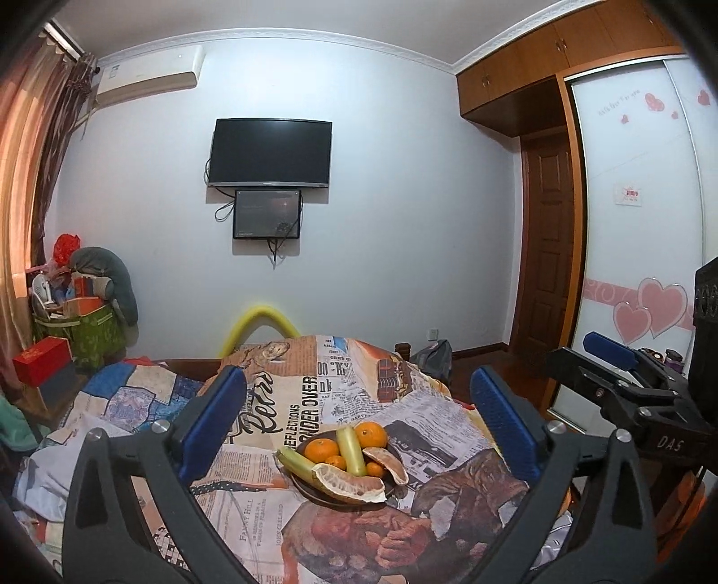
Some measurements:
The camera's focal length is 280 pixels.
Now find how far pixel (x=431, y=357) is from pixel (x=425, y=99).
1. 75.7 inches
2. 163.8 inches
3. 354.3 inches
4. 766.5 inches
1
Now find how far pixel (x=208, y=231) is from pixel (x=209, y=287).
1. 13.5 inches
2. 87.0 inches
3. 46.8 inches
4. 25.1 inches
1
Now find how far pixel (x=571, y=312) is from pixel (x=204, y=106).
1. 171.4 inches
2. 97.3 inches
2
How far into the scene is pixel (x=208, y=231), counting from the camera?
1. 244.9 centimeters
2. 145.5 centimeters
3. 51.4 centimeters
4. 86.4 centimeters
2
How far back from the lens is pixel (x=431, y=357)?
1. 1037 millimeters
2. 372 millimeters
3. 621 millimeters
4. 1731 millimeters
4
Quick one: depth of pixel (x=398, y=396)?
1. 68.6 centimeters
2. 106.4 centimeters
1
